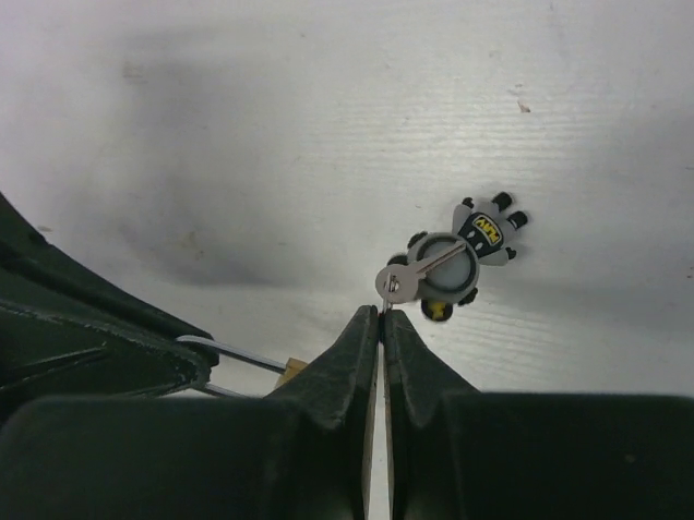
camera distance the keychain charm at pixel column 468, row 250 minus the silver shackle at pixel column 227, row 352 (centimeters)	-3.6
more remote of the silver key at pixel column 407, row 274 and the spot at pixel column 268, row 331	spot at pixel column 268, row 331
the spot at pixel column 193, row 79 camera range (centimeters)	24.5
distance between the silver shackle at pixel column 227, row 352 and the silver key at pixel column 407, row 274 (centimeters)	8.9
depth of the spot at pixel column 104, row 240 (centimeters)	30.0
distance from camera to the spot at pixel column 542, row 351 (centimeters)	19.2
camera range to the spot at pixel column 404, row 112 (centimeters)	19.9
